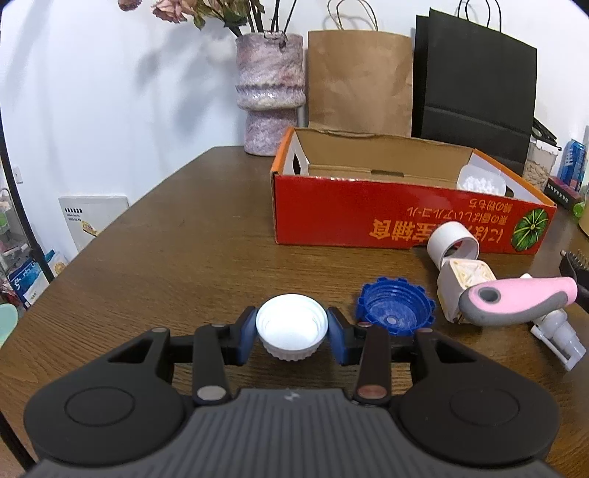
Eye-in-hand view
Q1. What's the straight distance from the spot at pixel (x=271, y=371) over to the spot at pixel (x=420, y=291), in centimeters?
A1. approx. 11.5 cm

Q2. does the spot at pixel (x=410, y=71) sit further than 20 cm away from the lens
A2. yes

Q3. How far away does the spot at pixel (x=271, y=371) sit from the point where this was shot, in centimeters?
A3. approx. 15.3 cm

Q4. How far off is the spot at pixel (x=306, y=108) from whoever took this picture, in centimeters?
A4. approx. 53.1 cm

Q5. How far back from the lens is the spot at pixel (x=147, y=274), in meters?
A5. approx. 0.225 m

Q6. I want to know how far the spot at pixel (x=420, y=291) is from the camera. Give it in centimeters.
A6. approx. 17.8 cm

